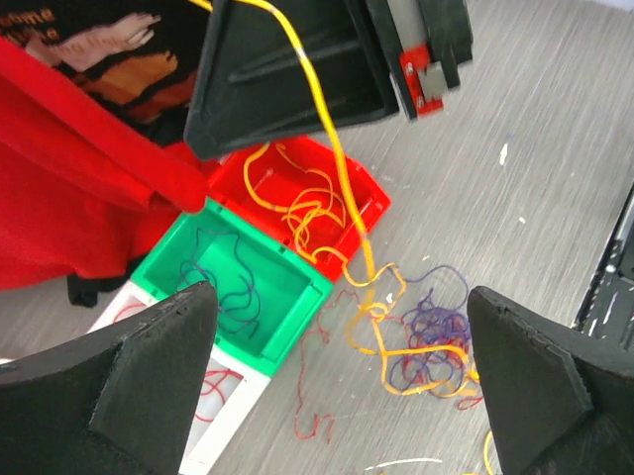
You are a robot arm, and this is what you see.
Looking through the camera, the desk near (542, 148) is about 20.5 inches away.
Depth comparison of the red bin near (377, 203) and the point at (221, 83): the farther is the red bin near (377, 203).
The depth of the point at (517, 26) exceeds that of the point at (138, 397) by 19.2 inches.
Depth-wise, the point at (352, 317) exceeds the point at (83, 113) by 7.9 inches.
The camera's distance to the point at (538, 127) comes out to 20.9 inches.
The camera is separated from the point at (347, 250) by 19.1 inches.
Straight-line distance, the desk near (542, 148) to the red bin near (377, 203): 8.9 inches.
